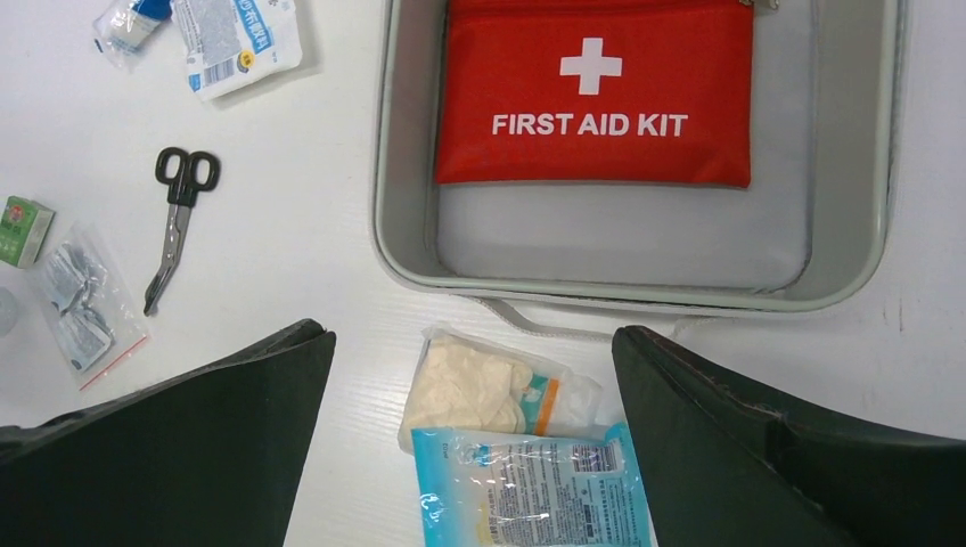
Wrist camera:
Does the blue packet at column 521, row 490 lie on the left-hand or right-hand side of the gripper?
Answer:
right
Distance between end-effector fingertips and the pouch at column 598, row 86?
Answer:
~20.4 centimeters
